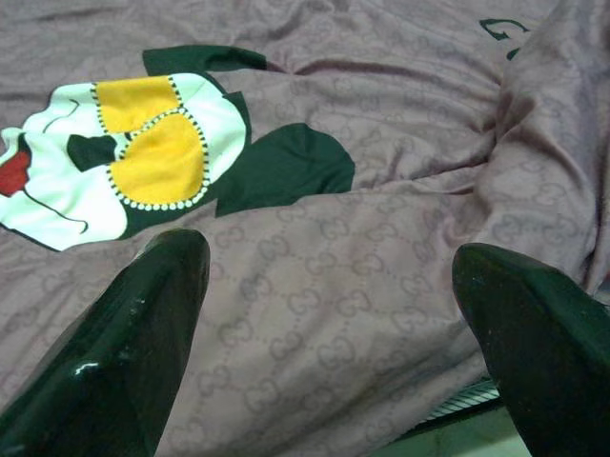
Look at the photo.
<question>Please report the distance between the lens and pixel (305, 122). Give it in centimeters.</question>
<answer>29.6 cm</answer>
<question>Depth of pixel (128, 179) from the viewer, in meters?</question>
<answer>0.268 m</answer>
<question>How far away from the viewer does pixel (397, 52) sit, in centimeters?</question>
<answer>36.6 cm</answer>
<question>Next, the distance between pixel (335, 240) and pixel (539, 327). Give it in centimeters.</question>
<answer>14.7 cm</answer>
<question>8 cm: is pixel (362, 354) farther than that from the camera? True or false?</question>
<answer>true</answer>
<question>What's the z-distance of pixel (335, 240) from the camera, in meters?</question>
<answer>0.211 m</answer>
